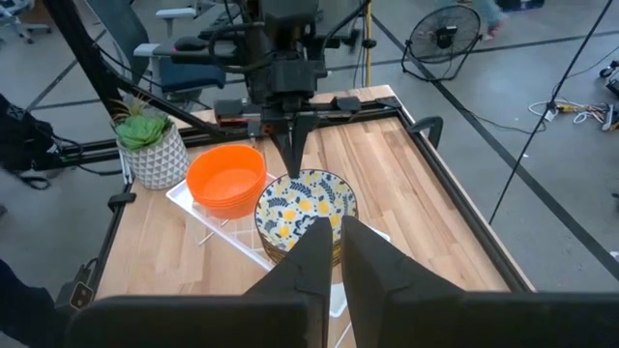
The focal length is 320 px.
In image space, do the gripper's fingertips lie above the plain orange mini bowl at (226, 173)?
no

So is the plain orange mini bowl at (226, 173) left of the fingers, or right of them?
left

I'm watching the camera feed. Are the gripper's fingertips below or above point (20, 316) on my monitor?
above

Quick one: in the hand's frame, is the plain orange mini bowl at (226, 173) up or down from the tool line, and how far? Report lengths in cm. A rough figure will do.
down 13 cm

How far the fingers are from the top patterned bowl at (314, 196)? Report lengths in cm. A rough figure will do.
32 cm

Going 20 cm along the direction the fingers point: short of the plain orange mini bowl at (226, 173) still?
yes

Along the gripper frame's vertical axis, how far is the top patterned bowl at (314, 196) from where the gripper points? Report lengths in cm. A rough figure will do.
down 12 cm

